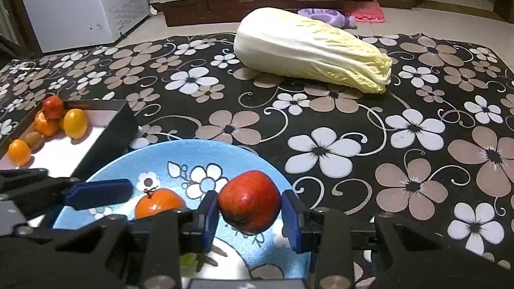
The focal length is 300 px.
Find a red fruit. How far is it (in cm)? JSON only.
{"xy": [249, 206], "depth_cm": 12.9}
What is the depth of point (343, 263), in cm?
6.3
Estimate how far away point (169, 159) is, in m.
0.268
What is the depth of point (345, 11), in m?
1.683
